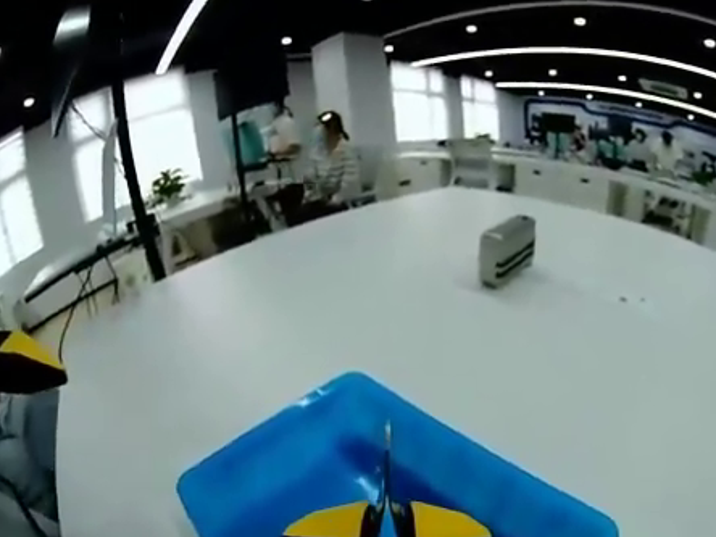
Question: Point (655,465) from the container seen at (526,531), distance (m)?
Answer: 0.123 metres.

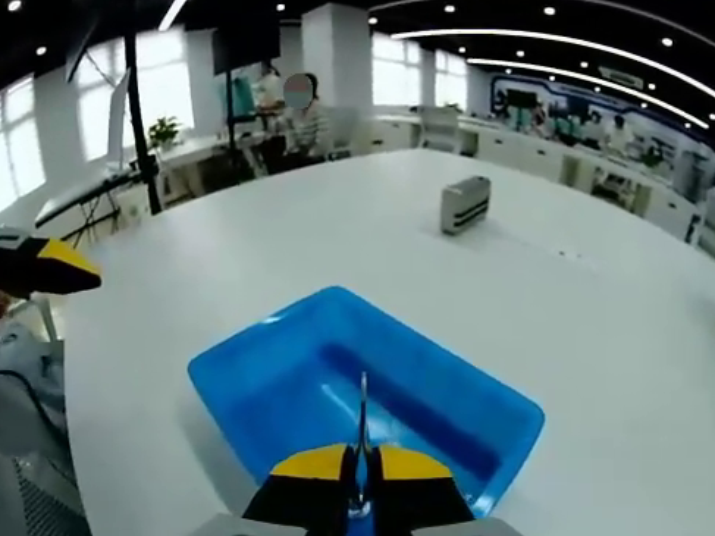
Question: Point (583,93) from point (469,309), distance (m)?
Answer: 6.049 metres.

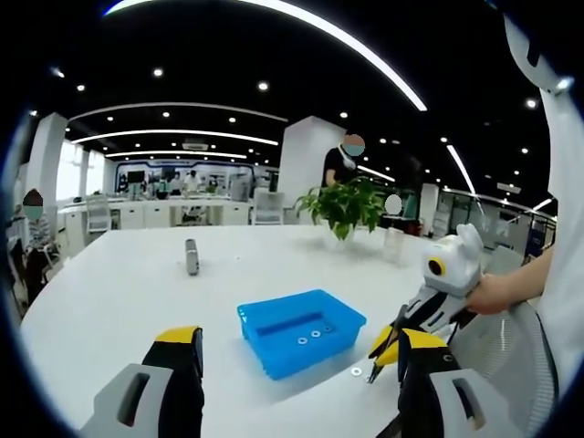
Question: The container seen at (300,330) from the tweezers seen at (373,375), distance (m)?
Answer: 0.149 metres.

